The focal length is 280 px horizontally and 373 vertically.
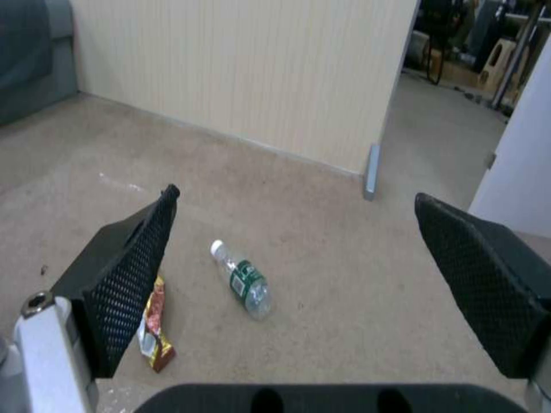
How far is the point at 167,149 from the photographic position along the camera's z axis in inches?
38.75

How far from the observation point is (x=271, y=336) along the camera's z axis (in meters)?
0.553

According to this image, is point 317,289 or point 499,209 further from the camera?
point 499,209

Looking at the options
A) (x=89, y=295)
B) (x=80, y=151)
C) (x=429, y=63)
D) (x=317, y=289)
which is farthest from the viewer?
(x=429, y=63)

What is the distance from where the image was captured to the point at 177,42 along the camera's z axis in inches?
41.14

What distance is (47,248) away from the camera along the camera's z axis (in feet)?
1.977

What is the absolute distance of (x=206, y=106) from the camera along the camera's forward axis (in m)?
1.116

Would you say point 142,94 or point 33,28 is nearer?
point 33,28

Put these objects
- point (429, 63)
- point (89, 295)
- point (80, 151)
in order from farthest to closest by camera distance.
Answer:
point (429, 63)
point (80, 151)
point (89, 295)

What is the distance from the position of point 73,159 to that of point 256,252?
61.1cm

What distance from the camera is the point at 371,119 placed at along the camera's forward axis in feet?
3.400

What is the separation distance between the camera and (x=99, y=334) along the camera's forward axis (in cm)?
7.2

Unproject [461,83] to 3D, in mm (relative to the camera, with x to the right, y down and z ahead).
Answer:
(2206, -1119, 3370)

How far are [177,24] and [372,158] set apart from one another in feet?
2.630

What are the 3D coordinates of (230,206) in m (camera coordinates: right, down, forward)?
(-0.135, -0.002, 0.825)

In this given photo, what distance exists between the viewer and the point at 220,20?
0.996 m

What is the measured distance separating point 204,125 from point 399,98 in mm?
1692

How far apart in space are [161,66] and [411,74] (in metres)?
2.970

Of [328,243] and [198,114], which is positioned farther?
[198,114]

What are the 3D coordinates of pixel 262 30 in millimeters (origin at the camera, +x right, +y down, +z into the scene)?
(-52, -465, 988)

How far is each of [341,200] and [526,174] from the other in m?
0.623

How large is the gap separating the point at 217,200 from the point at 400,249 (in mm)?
547

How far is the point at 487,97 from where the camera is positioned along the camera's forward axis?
296.7 cm
